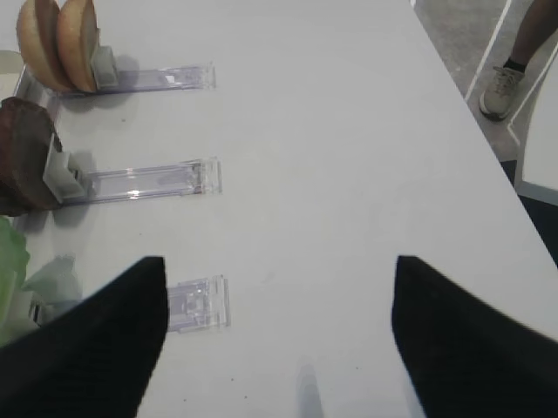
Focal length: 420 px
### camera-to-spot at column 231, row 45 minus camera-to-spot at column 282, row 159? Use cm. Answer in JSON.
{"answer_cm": 10.8}

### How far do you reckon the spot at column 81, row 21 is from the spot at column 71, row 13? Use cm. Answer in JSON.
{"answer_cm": 1.1}

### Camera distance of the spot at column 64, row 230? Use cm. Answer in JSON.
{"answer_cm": 36.5}

